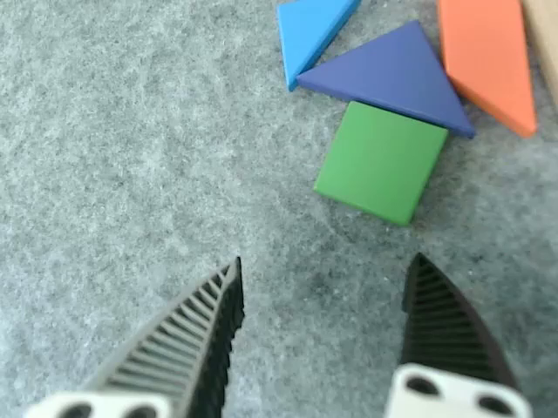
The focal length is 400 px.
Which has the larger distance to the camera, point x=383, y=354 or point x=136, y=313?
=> Point x=136, y=313.
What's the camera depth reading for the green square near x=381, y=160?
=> 4.8 inches.
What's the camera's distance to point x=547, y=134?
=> 4.9 inches.
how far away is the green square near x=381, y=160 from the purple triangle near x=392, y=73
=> 1.1 inches.
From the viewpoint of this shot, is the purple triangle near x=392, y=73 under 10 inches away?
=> Yes.
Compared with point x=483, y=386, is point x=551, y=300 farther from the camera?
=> Yes.
